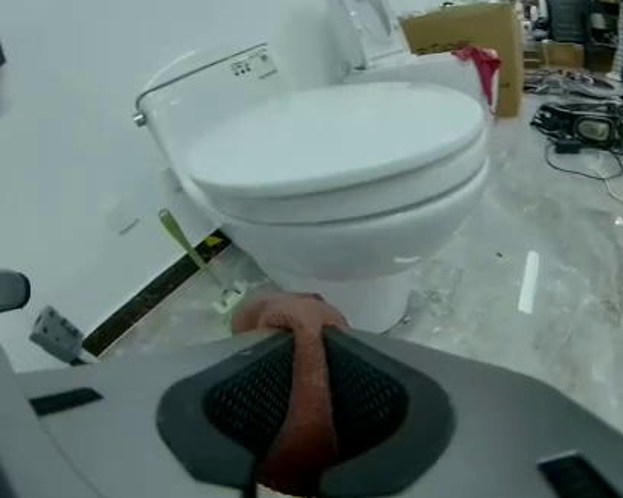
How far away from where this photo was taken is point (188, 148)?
44.5 cm

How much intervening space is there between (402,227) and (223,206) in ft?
0.56

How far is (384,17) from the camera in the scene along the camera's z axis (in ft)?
2.39

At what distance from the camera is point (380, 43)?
2.445 feet

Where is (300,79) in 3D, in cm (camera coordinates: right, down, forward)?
(-5.2, -76.9, 87.6)

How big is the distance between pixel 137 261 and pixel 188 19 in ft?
2.94

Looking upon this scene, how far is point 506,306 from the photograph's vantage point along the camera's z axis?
0.41m

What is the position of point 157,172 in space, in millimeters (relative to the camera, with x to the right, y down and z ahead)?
(-534, -248, 677)

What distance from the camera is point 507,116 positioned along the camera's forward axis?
3.088 ft

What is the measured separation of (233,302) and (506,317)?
622 mm

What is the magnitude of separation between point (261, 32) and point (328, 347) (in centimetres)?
110.8

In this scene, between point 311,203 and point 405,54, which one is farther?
point 405,54

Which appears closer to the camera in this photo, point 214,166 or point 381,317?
point 214,166

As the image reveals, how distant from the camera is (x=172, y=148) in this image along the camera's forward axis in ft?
1.41

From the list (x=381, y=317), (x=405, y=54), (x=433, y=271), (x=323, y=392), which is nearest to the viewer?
(x=323, y=392)

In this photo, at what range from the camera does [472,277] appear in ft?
1.60

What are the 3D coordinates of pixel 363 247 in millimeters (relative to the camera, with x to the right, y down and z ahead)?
(40, -1, 177)

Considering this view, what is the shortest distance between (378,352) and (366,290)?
0.32 meters

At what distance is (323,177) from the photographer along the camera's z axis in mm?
144

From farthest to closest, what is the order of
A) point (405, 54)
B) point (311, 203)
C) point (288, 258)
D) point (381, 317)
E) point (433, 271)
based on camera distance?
point (405, 54) → point (433, 271) → point (381, 317) → point (288, 258) → point (311, 203)

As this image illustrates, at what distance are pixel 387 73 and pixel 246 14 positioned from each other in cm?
62.8

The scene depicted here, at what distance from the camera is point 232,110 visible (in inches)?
18.67

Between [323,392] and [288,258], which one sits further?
[288,258]
